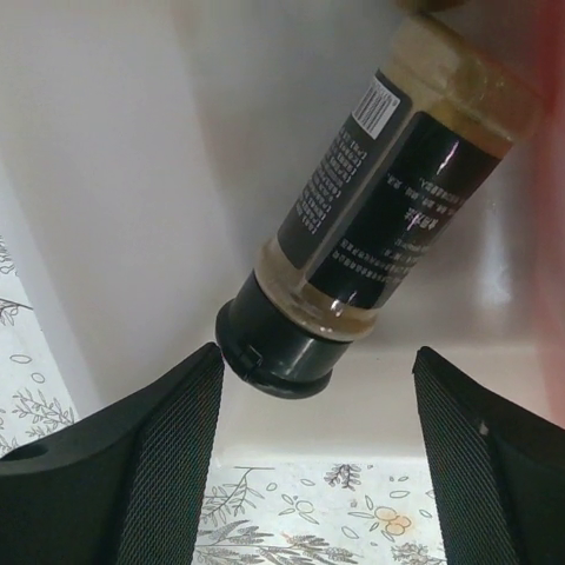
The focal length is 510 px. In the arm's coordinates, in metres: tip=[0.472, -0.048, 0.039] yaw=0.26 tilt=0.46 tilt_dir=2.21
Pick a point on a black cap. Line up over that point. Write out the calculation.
Black cap: at (278, 356)
Spot straight below the gripper: (320, 351)
Gap right in the picture ≈ -0.008 m
Gap up in the picture ≈ 0.007 m
Picture right, in the arm's axes = (cos(yaw), sin(yaw)) = (cos(0.26), sin(0.26)) = (0.966, 0.257)
Picture up, in the arm's axes = (-sin(yaw), cos(yaw)) = (-0.257, 0.966)
Move = gap right × picture right + gap up × picture up = -0.008 × (0.966, 0.257) + 0.007 × (-0.257, 0.966) = (-0.010, 0.005) m
Target = tip + move = (0.472, -0.048) + (-0.010, 0.005) = (0.462, -0.043) m
Length of the move = √((-0.010)² + 0.005²) = 0.011 m
Lined up before the move (within 0.02 m)? 0.011 < 0.02, so yes
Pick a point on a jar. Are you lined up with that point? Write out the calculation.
Jar: at (444, 112)
Spot straight below the gripper: (320, 351)
Gap right in the picture ≈ 0.029 m
Gap up in the picture ≈ 0.069 m
Picture right, in the arm's axes = (cos(yaw), sin(yaw)) = (cos(0.26), sin(0.26)) = (0.966, 0.257)
Picture up, in the arm's axes = (-sin(yaw), cos(yaw)) = (-0.257, 0.966)
Move = gap right × picture right + gap up × picture up = 0.029 × (0.966, 0.257) + 0.069 × (-0.257, 0.966) = (0.010, 0.074) m
Target = tip + move = (0.472, -0.048) + (0.010, 0.074) = (0.482, 0.026) m
Length of the move = √(0.010² + 0.074²) = 0.075 m
Lined up (within 0.02 m)? 0.075 ≥ 0.02, so no
